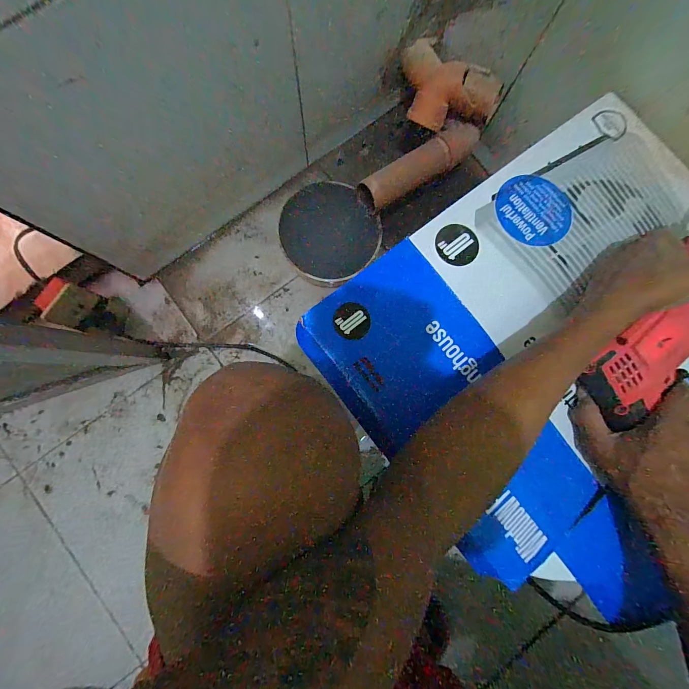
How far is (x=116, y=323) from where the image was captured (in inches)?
22.66

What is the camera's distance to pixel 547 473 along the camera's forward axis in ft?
1.186

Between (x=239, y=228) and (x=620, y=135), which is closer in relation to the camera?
(x=620, y=135)

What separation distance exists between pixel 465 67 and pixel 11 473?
992 mm

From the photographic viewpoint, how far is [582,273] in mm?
350

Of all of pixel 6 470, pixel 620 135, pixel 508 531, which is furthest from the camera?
pixel 6 470

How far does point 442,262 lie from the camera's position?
0.349m

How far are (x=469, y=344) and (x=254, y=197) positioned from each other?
50.7cm

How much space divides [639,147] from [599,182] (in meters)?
0.077

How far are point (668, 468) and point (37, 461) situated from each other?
0.881 meters

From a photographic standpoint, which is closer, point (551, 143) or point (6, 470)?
point (551, 143)

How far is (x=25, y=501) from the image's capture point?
559 millimetres

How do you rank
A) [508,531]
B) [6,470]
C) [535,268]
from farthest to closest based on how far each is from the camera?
[6,470]
[535,268]
[508,531]

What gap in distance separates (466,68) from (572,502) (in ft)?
1.999

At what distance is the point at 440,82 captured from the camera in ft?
1.674

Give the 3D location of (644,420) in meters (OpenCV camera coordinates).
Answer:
(0.285, 0.073, 0.307)

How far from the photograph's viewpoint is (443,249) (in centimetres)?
35.1

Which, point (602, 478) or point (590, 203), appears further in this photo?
point (590, 203)

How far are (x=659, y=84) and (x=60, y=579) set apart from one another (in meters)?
1.123

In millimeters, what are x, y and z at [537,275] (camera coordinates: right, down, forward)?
(211, -76, 352)

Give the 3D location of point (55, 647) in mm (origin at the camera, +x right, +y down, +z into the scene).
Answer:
(-462, 483, 514)

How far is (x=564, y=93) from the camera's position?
0.478 m

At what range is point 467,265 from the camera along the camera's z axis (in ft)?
1.153
